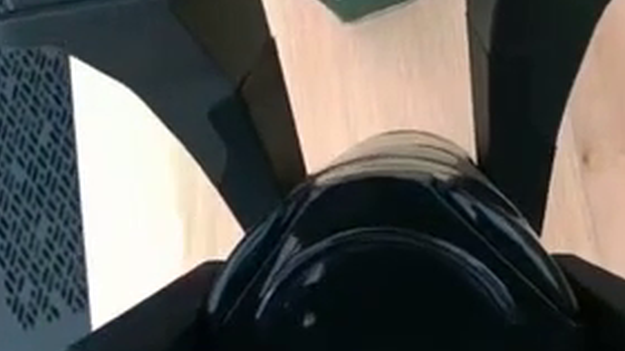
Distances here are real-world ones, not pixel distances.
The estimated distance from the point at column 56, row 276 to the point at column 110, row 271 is 413 millimetres.
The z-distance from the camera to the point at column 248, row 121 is 121 millimetres.
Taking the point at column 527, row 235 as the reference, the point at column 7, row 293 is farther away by 614 millimetres.
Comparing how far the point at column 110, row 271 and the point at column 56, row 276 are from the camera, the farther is the point at column 56, row 276.
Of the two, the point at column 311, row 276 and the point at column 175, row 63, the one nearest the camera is the point at column 311, row 276.
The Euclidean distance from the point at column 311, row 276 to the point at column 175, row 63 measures 47 millimetres.
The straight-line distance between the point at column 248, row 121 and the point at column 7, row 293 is 651 millimetres.
